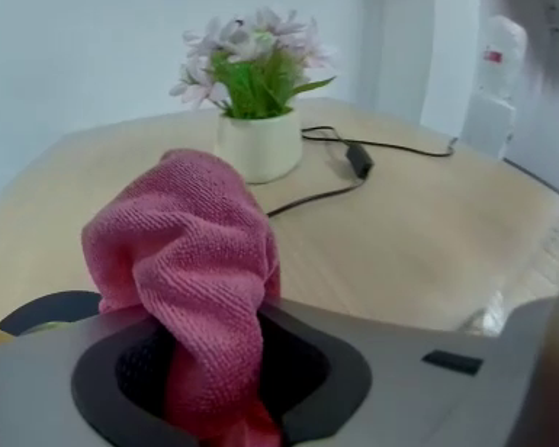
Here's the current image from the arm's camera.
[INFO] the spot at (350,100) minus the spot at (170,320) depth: 863 mm.
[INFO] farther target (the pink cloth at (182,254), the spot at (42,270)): The spot at (42,270).
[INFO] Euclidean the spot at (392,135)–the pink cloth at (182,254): 518 mm.
